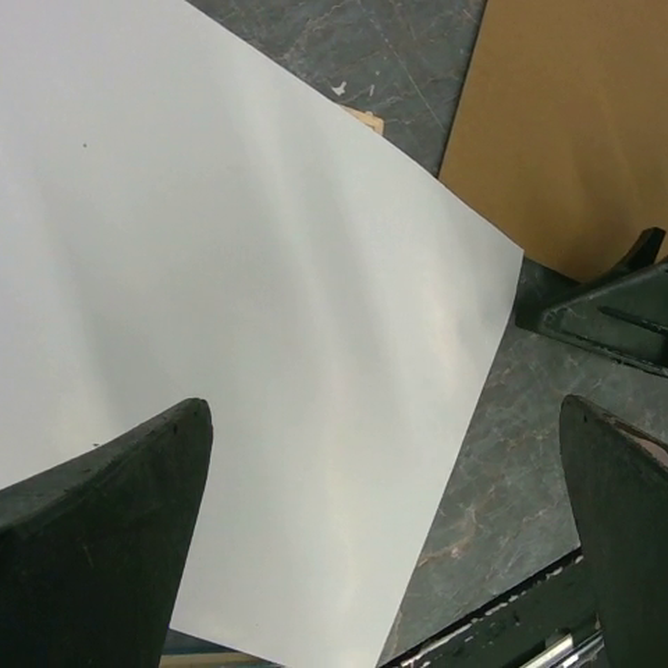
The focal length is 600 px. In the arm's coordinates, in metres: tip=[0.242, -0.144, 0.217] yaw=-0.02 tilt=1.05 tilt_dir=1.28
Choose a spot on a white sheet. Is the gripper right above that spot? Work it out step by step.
White sheet: at (113, 233)
Where the gripper would land: (232, 407)
Error right in the image ≈ -0.065 m
Error up in the image ≈ 0.093 m
Image right, in the arm's axes = (cos(yaw), sin(yaw)) = (cos(-0.02), sin(-0.02)) = (1.000, -0.020)
Image up, in the arm's axes = (-sin(yaw), cos(yaw)) = (0.020, 1.000)
Move = error right × image right + error up × image up = -0.065 × (1.000, -0.020) + 0.093 × (0.020, 1.000) = (-0.063, 0.094) m
Target = tip + move = (0.242, -0.144) + (-0.063, 0.094) = (0.179, -0.050) m
Distance to move = √((-0.063)² + 0.094²) = 0.113 m
Lined up (within 0.02 m)? 0.113 ≥ 0.02, so no
